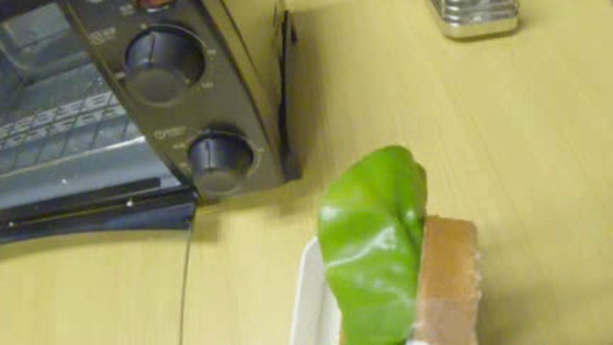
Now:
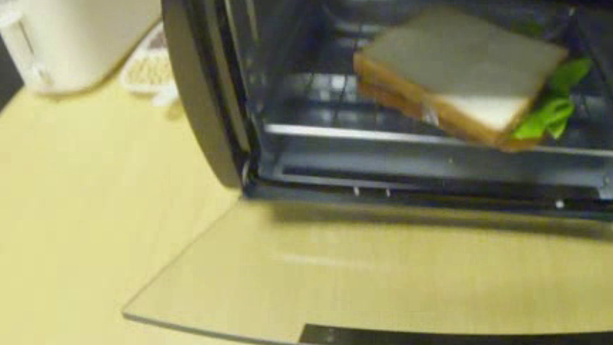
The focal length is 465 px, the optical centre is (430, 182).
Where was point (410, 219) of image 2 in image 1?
[52, 236]
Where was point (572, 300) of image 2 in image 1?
[150, 301]
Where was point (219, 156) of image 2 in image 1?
out of view
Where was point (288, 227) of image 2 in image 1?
out of view
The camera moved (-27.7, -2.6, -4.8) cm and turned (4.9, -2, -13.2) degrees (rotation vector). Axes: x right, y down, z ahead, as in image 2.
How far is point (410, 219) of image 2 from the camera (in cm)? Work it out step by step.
In image 1: (52, 236)
Lens distortion: too large to triangulate
Depth ≈ 32.8 cm
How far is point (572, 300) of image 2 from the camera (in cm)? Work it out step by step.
In image 1: (150, 301)
Lens distortion: too large to triangulate
Depth ≈ 29.0 cm
